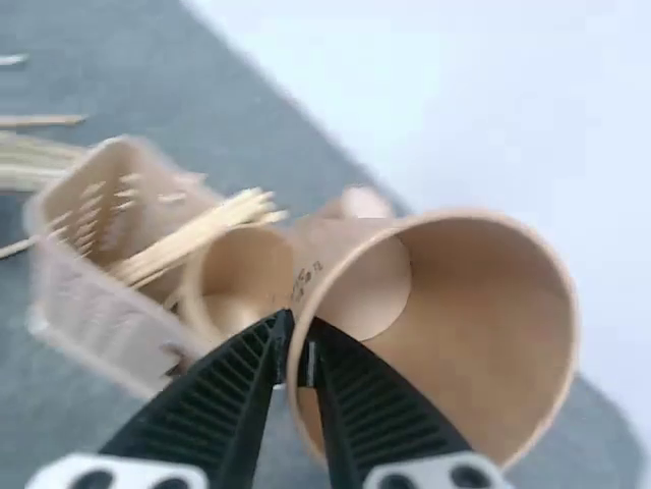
Prompt: If you measured straight from the surface at (412, 473) to the surface at (117, 221) with a ruler, what would you get, in centimetres? Round it. Digits only.
Response: 30

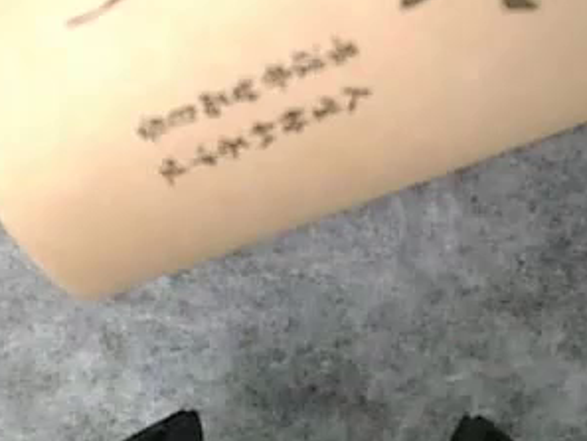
Prompt: If you measured straight from the surface at (441, 273) to the surface at (321, 105) with a ruler, what would you get, in centimetres? Round it. Digits only.
Response: 6

